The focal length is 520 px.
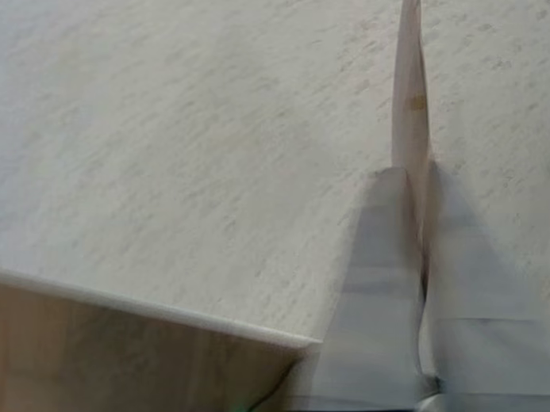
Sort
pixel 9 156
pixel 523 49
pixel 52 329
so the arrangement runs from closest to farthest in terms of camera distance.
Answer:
pixel 523 49, pixel 9 156, pixel 52 329

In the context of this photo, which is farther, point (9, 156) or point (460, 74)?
point (9, 156)

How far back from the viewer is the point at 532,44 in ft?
0.73

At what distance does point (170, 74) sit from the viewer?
0.24 meters

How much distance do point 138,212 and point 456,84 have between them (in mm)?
161

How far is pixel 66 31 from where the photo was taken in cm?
24.3

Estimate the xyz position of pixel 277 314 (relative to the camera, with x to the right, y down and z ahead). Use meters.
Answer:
(0.002, 0.055, 0.267)

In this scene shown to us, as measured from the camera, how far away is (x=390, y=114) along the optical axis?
0.769 feet

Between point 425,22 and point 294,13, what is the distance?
5.8 cm

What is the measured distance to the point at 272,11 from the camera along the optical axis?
0.759ft

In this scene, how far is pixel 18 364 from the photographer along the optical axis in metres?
1.28

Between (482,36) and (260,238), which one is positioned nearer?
(482,36)

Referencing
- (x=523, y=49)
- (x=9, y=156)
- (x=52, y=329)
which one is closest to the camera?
(x=523, y=49)

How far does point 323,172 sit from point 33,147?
132 mm

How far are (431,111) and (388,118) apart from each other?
2.1 centimetres

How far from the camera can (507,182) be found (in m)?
0.24

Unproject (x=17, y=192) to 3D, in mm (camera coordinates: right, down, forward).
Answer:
(-117, -6, 265)

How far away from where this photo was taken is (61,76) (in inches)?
9.78

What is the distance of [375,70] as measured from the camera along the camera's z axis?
231 mm

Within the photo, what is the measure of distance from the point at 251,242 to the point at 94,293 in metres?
0.09

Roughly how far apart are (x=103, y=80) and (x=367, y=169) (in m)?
0.12

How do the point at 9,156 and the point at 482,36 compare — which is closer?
the point at 482,36

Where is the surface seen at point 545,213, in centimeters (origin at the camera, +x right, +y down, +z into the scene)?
(13.5, 0.4, 24.1)
